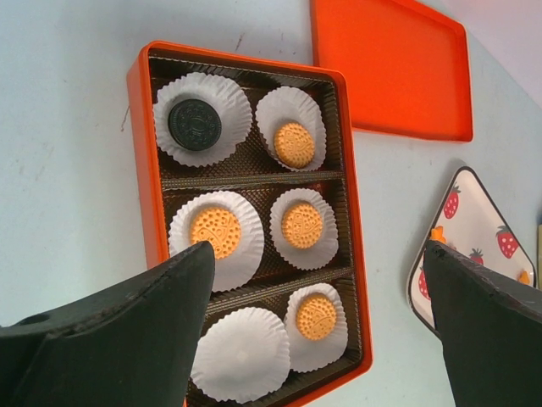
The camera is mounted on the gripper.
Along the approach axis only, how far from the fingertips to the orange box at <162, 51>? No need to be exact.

approx. 188 mm

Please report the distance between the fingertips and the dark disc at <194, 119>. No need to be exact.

approx. 229 mm

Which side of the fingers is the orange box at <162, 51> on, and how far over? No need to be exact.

121 mm left

